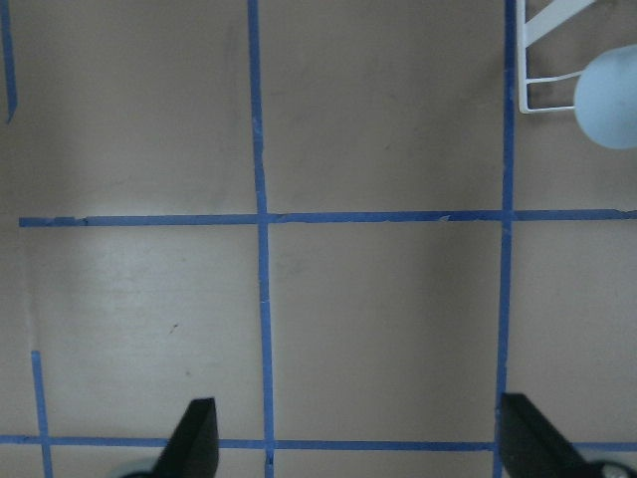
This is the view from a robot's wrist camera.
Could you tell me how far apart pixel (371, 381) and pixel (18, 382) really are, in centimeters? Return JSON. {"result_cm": 37.6}
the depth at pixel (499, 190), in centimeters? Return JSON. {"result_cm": 44.3}
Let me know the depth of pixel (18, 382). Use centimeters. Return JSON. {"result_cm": 49.3}
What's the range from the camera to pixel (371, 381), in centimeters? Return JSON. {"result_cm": 47.6}
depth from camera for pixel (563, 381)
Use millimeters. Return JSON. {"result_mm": 467}
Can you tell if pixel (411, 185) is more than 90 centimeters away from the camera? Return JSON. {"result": false}
